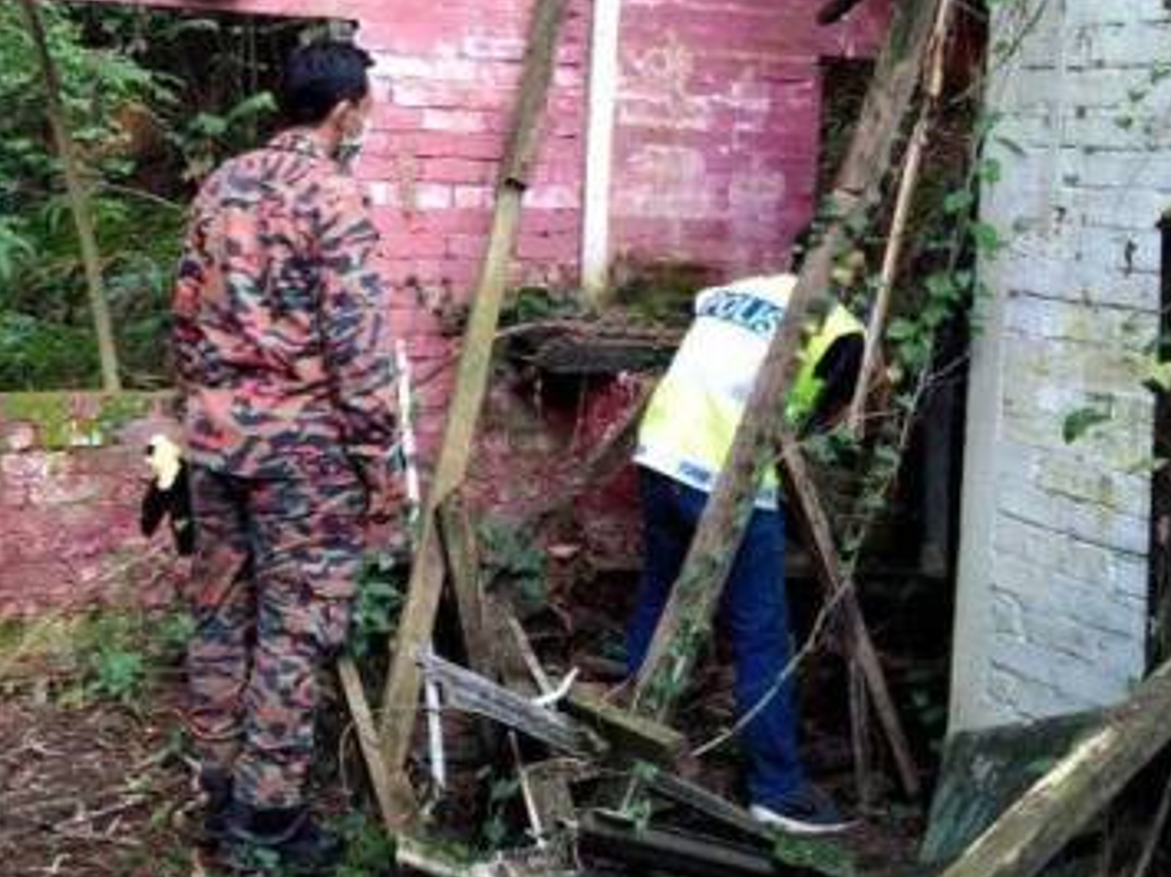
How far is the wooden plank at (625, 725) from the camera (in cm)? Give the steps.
Endpoints: (566, 695), (681, 759)
True span ≈ 30.9 cm
Span in pixels = √((681 - 566)² + (759 - 695)²) = 132 px
Focal length ≈ 1490 px
Distance from the camera = focal length × true span / span in pixels = 1490 × 30.9 / 132 = 348.8 cm
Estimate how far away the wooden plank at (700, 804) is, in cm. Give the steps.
Endpoints: (641, 772), (776, 835)
True span ≈ 33.4 cm
Span in pixels = √((776 - 641)² + (835 - 772)²) = 149 px
Distance from the camera = focal length × true span / span in pixels = 1490 × 33.4 / 149 = 334.0 cm
